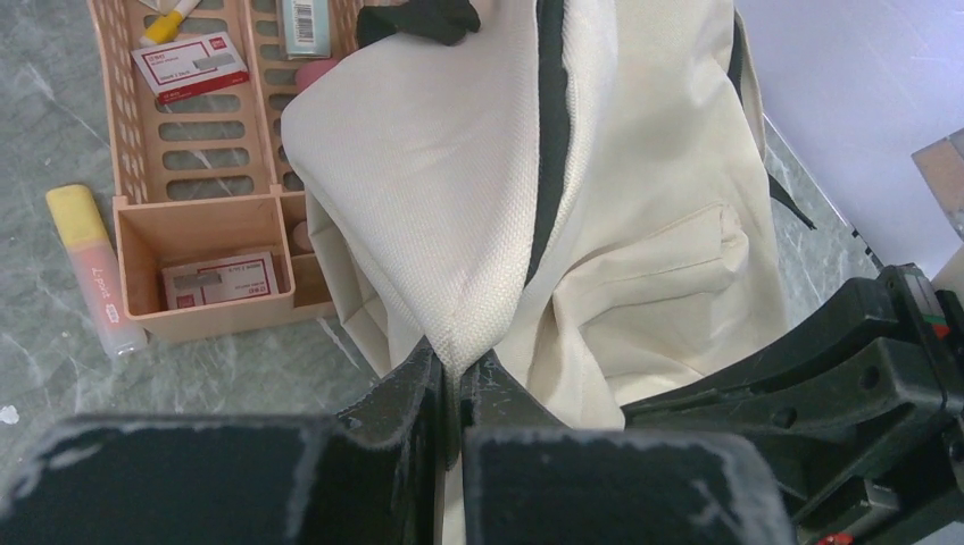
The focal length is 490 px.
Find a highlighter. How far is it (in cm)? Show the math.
Pixel: (97, 267)
Endpoints: (65, 186), (128, 352)
Size in the image = √((128 − 65)² + (352 − 186)²) = 178 px
True size ≈ 11.6 cm
Depth = focal length × true size / size in the image = 490 × 11.6 / 178 = 31.9 cm
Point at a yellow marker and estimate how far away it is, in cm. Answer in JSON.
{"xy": [171, 23], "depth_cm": 37.6}
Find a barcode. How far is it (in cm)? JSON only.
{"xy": [301, 23], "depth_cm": 36.8}
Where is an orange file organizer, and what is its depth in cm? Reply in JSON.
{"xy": [205, 227], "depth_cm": 30.6}
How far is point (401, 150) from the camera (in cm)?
15.7
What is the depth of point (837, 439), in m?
0.167
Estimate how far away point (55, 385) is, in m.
0.301
